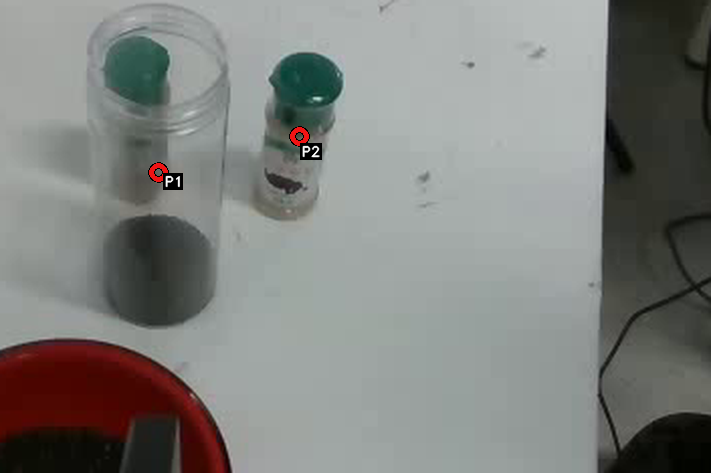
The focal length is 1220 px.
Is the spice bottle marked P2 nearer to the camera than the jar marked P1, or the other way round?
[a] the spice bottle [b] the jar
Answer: b
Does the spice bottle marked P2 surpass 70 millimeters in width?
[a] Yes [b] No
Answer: b
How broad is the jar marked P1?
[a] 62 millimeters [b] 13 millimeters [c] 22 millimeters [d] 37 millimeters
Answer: a
